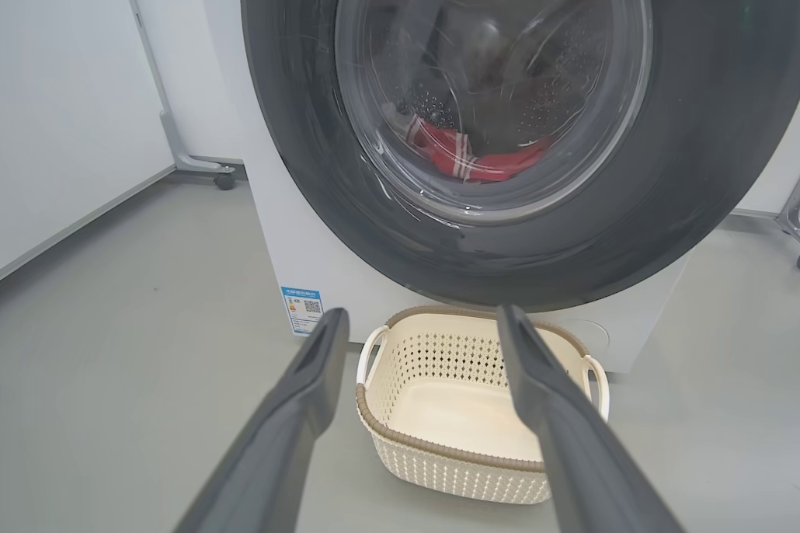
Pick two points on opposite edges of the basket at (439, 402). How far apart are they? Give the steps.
True span ≈ 24.7 cm
Endpoints: (407, 310), (473, 498)
Span in pixels = sqrt((473 - 407)^2 + (498 - 310)^2) = 199 px
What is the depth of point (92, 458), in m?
0.503
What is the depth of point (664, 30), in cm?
31.9
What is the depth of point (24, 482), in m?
0.470
